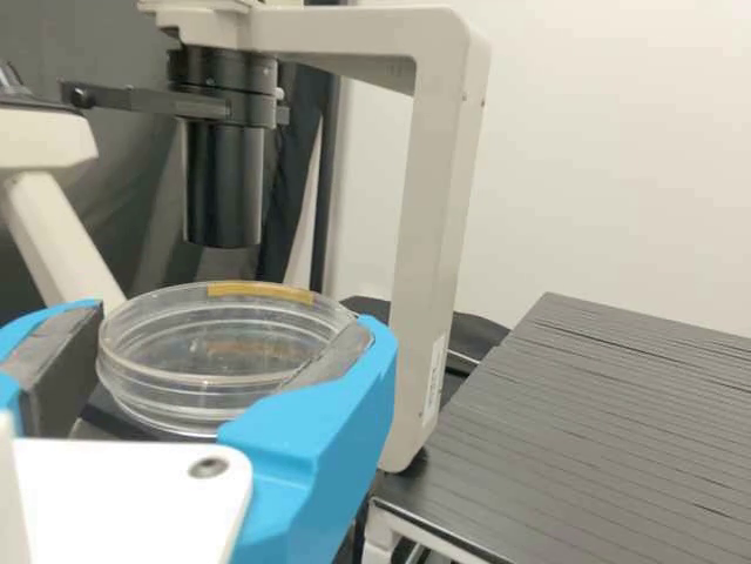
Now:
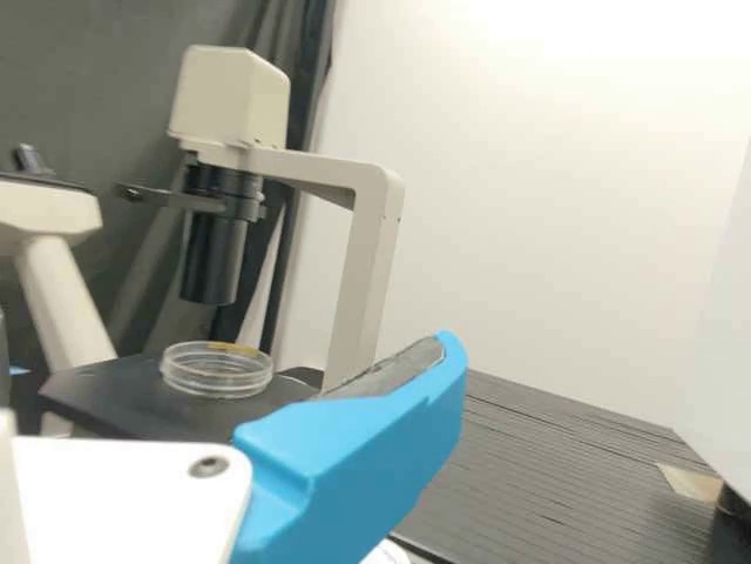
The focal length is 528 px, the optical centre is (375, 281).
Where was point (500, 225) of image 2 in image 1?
[578, 119]
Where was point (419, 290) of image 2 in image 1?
[483, 208]
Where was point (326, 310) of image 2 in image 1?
[379, 239]
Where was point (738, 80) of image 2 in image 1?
out of view
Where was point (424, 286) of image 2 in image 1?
[488, 202]
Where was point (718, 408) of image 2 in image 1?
out of view
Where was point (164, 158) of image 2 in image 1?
hidden
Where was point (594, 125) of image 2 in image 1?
out of view
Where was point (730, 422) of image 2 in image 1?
out of view
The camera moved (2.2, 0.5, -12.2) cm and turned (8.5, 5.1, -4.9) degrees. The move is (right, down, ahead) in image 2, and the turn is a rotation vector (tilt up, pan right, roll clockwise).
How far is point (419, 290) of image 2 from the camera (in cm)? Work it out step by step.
In image 1: (483, 208)
Lens distortion: small
With the camera's turn undone = (483, 208) rotated by (-8.5, -5.1, 4.9) degrees = (436, 294)
Parallax in x = 436 - 419 = 17 px
Pixels from centre = 436 - 375 = 61 px
Depth = (focal length * move right - pixels from centre * move ahead) / parallax = (528 * 2.2 - 61 * (-12.2)) / 17 = (1161.6 - (-744.2)) / 17 = 1905.8 / 17 = 112.1 cm
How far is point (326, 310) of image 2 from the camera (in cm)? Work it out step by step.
In image 1: (379, 239)
Lens distortion: small
With the camera's turn undone = (379, 239) rotated by (-8.5, -5.1, 4.9) degrees = (332, 316)
Parallax in x = 332 - 326 = 6 px, too small to triangulate
Depth ~ 122.7 cm
